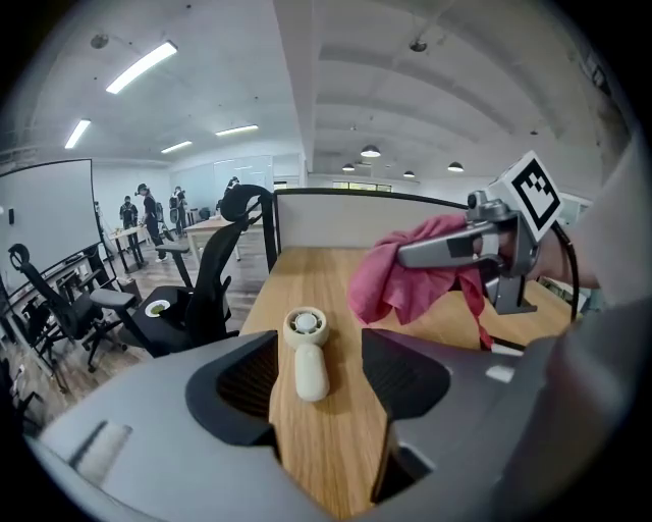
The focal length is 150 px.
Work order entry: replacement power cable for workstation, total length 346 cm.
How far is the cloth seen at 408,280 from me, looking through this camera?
150 millimeters.

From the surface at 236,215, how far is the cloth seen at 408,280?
577 millimeters.

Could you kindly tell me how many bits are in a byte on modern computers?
Eight bits

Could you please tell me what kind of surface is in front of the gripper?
A light wooden desk

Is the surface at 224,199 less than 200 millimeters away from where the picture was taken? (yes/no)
No.

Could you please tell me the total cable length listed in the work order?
346 cm

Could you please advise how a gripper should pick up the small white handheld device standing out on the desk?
Gently, by its handle

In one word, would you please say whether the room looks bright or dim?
Bright

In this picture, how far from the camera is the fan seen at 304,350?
195 millimeters.

